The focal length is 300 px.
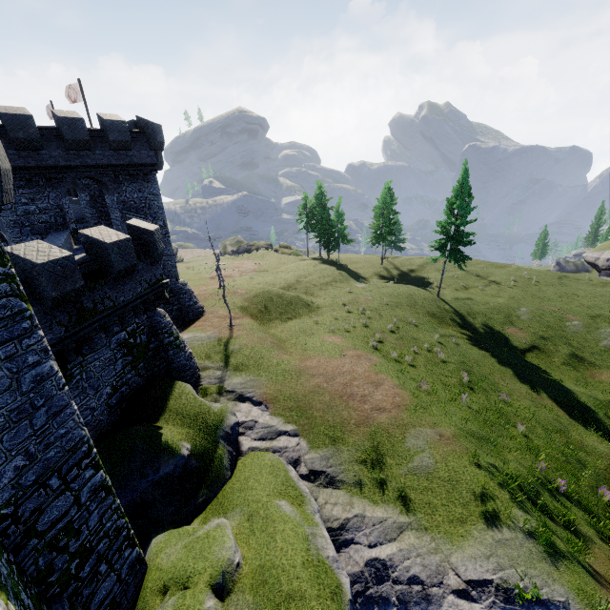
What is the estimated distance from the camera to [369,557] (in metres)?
11.9

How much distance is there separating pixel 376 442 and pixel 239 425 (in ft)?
24.5

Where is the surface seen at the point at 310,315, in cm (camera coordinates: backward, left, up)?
(-3192, -55, -105)

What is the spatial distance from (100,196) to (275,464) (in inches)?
1122

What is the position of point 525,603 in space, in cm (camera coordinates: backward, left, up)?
(-944, -683, -925)

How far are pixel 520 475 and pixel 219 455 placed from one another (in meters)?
13.8

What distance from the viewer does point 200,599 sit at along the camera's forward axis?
870 centimetres

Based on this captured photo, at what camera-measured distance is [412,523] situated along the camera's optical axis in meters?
12.4

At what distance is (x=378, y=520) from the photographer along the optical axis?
12.8 metres

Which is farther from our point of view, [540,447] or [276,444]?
[540,447]

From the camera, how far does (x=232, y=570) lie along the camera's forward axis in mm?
9508

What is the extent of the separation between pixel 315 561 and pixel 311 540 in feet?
2.33

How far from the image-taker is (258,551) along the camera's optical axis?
32.9ft

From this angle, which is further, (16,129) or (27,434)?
(16,129)

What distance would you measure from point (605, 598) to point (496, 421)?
34.2 feet

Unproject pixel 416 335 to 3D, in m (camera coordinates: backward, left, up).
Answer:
(-28.98, -10.64, -2.94)

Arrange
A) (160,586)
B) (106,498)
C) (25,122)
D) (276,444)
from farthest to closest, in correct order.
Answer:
(25,122) → (276,444) → (160,586) → (106,498)

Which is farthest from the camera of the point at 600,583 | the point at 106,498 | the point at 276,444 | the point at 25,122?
the point at 25,122

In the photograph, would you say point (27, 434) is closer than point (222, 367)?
Yes

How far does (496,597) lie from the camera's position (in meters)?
9.77

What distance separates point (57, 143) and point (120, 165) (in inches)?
140

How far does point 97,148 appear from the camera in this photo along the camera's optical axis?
2050 cm

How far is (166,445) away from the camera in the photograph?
13789 mm
